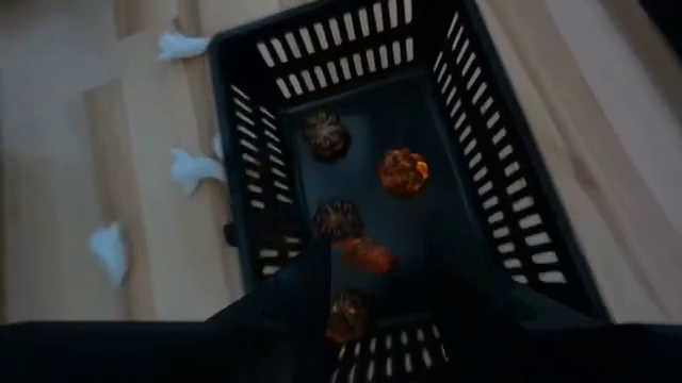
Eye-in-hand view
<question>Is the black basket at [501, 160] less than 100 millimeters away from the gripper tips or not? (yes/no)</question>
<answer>yes</answer>
